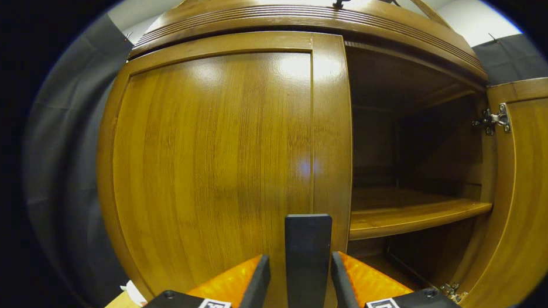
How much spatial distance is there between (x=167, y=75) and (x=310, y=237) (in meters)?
0.203

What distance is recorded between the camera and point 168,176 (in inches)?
5.69

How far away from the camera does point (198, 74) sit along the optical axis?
0.479 ft

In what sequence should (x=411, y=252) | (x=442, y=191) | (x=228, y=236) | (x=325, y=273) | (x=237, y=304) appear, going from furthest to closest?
(x=411, y=252)
(x=442, y=191)
(x=228, y=236)
(x=325, y=273)
(x=237, y=304)

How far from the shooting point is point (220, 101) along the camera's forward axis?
0.145 metres

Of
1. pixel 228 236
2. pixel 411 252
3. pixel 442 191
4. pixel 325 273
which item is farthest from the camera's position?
pixel 411 252

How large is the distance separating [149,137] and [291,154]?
0.434 ft

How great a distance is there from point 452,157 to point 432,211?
16.1 cm

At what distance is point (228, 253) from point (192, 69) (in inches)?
7.50

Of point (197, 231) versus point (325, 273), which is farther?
point (197, 231)

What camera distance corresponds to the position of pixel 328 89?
142 millimetres

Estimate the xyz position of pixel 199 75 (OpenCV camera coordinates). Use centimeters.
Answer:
(-6.8, -8.1, 14.6)

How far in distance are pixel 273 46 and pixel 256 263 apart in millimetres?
202

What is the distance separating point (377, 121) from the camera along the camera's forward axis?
0.436 m

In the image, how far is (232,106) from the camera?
14.5 centimetres

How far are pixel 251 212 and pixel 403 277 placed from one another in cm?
49.6

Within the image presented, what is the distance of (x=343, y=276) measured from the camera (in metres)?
0.083

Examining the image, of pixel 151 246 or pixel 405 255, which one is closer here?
pixel 151 246

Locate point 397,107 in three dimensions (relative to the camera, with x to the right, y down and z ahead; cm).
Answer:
(29.5, -14.0, 37.5)

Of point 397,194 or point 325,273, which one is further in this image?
point 397,194

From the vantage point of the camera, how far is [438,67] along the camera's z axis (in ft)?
0.454

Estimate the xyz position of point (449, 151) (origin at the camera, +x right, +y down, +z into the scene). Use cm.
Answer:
(32.4, -1.7, 23.5)

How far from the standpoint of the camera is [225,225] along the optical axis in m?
0.142
